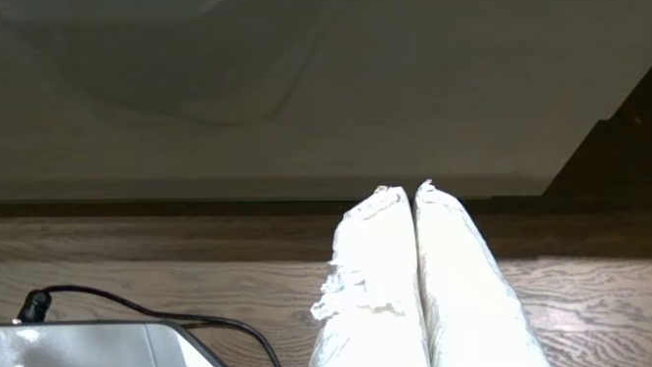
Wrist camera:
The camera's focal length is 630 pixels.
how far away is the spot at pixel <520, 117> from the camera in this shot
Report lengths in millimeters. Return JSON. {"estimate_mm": 577}
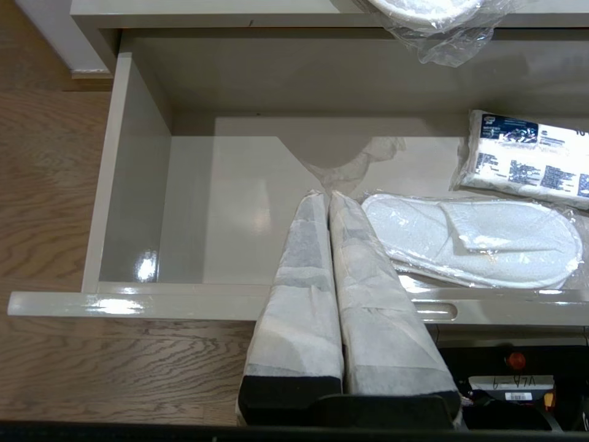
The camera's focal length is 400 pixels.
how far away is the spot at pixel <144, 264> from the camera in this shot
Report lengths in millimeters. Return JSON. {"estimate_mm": 469}
